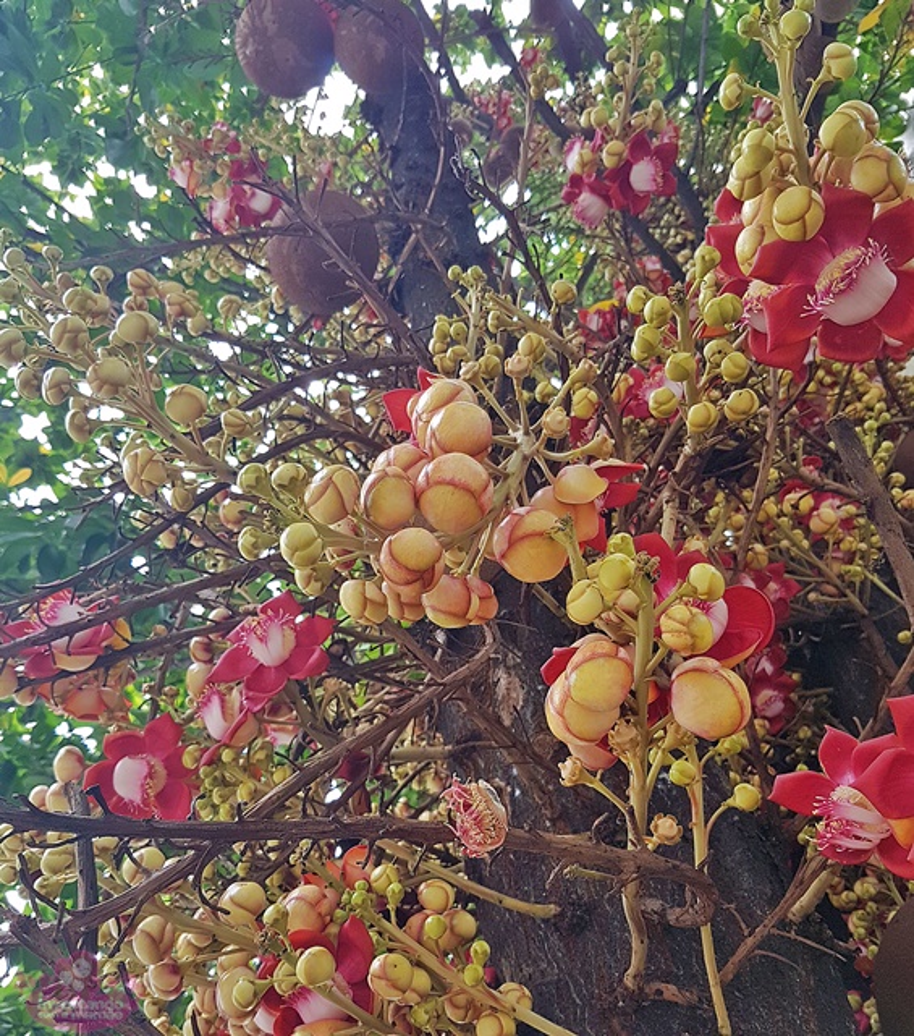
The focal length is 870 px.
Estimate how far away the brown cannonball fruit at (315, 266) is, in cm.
156.2
